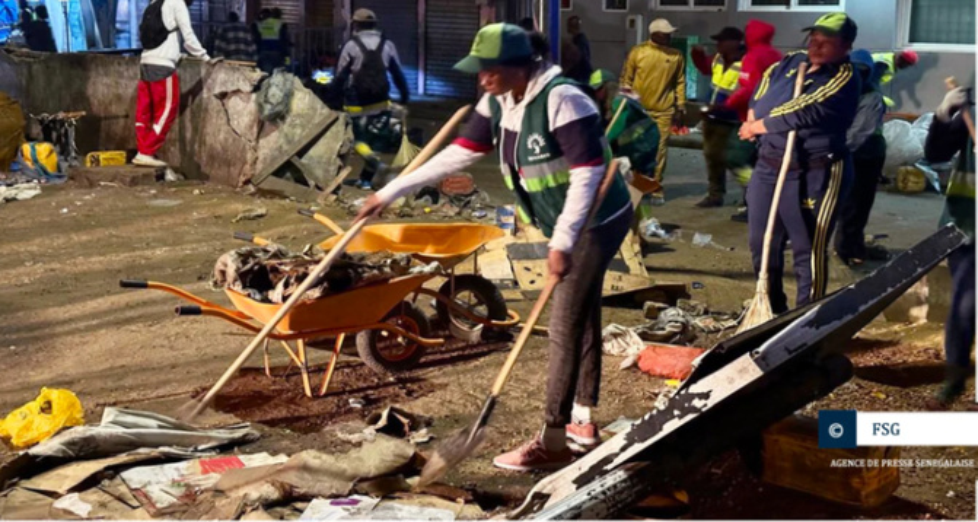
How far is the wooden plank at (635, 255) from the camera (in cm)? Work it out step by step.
Endpoints: (632, 228), (642, 276)
Physical size ≈ 33.7 cm
Size in the image = √((642 - 632)² + (276 - 228)²) = 49 px
Focal length ≈ 1290 px
Depth = focal length · physical size / size in the image = 1290 · 33.7 / 49 = 887.2 cm
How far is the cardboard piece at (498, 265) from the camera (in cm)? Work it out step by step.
Endpoints: (498, 249), (498, 285)
Physical size ≈ 24.4 cm
Size in the image = 285 - 249 = 36 px
Depth = focal length · physical size / size in the image = 1290 · 24.4 / 36 = 874.3 cm
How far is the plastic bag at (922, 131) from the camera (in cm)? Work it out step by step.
Endpoints: (930, 111), (918, 145)
Physical size ≈ 37.5 cm
Size in the image = √((930 - 918)² + (145 - 111)²) = 36 px
Depth = focal length · physical size / size in the image = 1290 · 37.5 / 36 = 1343.8 cm
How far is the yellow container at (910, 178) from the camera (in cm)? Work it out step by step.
Endpoints: (895, 181), (927, 181)
Physical size ≈ 31.6 cm
Size in the image = 927 - 895 = 32 px
Depth = focal length · physical size / size in the image = 1290 · 31.6 / 32 = 1273.9 cm
